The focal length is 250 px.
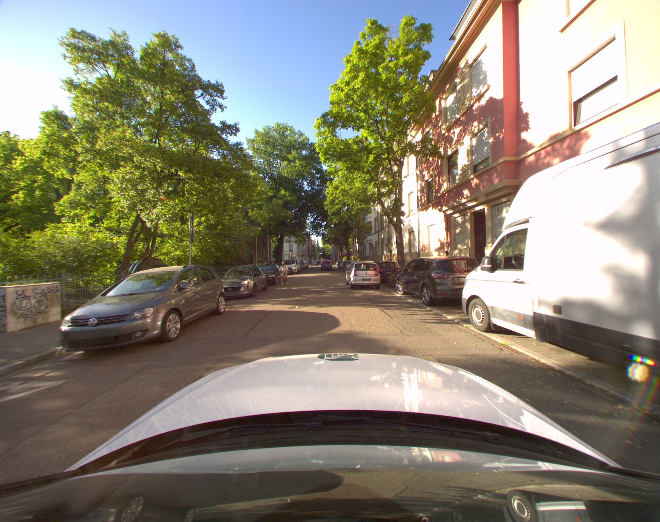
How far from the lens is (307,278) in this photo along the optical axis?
21154 millimetres

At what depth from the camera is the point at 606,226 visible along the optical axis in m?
2.80

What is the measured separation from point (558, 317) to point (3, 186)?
131 feet

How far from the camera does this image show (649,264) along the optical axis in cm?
246

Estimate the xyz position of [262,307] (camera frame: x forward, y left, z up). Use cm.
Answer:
(842, 245, -162)

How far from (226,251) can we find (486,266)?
16.8m

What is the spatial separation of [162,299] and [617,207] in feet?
23.3

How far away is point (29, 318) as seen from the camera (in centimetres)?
601

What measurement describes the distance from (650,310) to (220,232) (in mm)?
19079

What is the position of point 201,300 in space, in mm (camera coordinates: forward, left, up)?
(6412, 3450, -1045)

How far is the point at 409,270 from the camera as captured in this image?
1017cm

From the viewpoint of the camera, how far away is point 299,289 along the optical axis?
13.6 m

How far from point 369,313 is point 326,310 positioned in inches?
54.8

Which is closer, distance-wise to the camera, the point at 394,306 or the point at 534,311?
the point at 534,311

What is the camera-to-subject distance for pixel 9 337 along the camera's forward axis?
5.39m

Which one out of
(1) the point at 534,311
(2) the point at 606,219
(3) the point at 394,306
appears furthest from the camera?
(3) the point at 394,306

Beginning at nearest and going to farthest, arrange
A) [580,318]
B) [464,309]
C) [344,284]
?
[580,318] < [464,309] < [344,284]

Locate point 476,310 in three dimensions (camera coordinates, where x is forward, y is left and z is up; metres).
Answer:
(5.41, -3.10, -1.09)

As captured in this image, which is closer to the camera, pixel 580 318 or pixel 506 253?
pixel 580 318

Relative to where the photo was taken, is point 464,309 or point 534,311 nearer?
point 534,311

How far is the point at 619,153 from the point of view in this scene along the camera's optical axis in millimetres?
2664

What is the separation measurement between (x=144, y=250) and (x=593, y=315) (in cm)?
1665

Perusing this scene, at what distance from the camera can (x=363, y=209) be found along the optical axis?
2617cm
